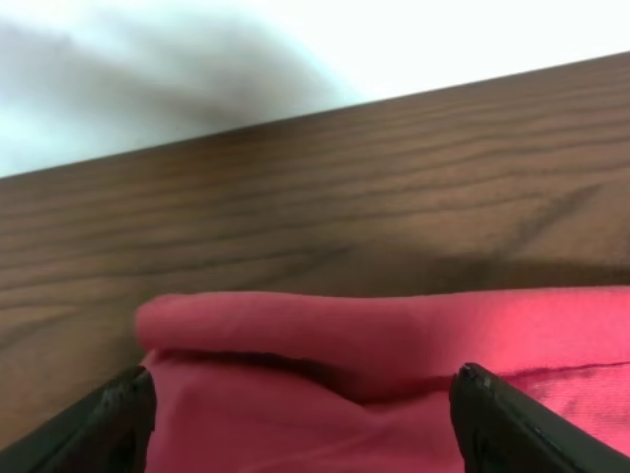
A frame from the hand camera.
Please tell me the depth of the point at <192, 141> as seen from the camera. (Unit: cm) 18.3 centimetres
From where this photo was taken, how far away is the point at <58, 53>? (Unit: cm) 13.1 centimetres
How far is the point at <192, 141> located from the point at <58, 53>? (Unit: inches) 2.4 inches
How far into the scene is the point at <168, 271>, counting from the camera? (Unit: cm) 15.8 centimetres
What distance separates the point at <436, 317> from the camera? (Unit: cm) 12.6 centimetres
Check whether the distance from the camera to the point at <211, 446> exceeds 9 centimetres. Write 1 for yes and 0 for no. 1
